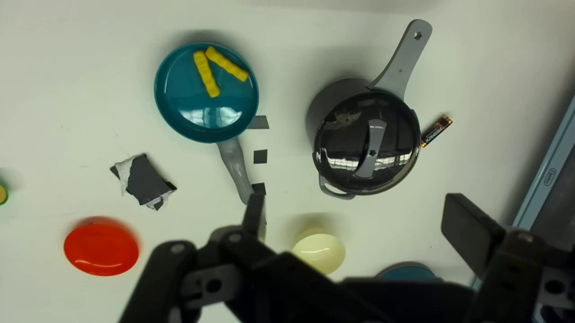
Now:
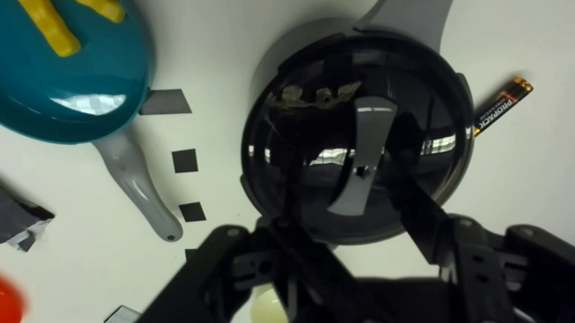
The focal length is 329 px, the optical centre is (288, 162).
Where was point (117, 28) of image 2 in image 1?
[242, 84]
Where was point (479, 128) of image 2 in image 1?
[425, 142]
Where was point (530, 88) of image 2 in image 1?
[450, 121]
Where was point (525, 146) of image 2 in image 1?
[454, 154]
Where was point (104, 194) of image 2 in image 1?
[209, 175]
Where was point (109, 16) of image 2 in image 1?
[241, 79]
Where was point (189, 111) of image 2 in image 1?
[268, 128]
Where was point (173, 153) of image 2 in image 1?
[254, 151]
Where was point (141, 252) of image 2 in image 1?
[222, 215]
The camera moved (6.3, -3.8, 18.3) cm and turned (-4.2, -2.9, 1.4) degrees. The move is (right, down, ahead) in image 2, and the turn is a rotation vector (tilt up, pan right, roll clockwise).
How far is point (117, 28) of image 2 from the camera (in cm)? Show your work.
Same point in image 1: (242, 84)
Lens distortion: small
Corrected for the turn = (242, 84) rotated by (4.2, 2.9, -1.4) degrees = (256, 60)
Shift in x = 256 - 117 = 139 px
Pixels from centre = 256 - 288 = -32 px
Depth = (focal length · move right - pixels from centre · move ahead) / shift = (329 · 6.3 - (-32) · 18.3) / 139 = (2072.7 - (-585.6)) / 139 = 2658.3 / 139 = 19.1 cm
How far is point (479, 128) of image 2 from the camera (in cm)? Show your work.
Same point in image 1: (425, 142)
Lens distortion: small
Corrected for the turn = (425, 142) rotated by (4.2, 2.9, -1.4) degrees = (445, 113)
Shift in x = 445 - 479 = -34 px
Pixels from centre = 445 - 288 = 157 px
Depth = (focal length · move right - pixels from centre · move ahead) / shift = (329 · 6.3 - 157 · 18.3) / (-34) = (2072.7 - 2873.1) / (-34) = -800.4 / (-34) = 23.5 cm
